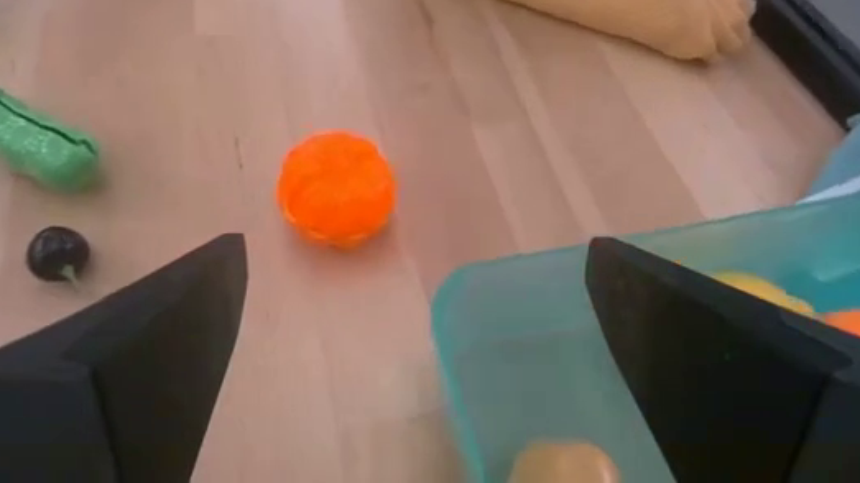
Horizontal move in the image needed to bring the orange fruit at pixel (337, 178) to the teal tupperware: right.
In image terms, the vertical direction the orange fruit at pixel (337, 178) must move to reach the teal tupperware is down.
